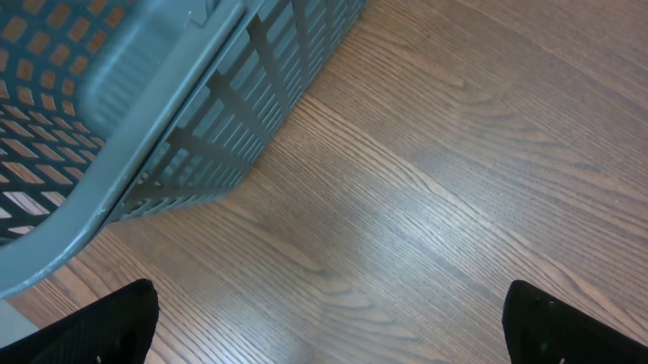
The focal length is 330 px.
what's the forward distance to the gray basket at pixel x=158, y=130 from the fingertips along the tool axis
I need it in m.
0.064 metres
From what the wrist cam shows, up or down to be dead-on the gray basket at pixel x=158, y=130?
Up
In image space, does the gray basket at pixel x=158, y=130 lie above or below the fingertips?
Above
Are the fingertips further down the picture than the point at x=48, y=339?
No
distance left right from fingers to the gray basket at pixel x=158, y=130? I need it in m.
0.070 metres left
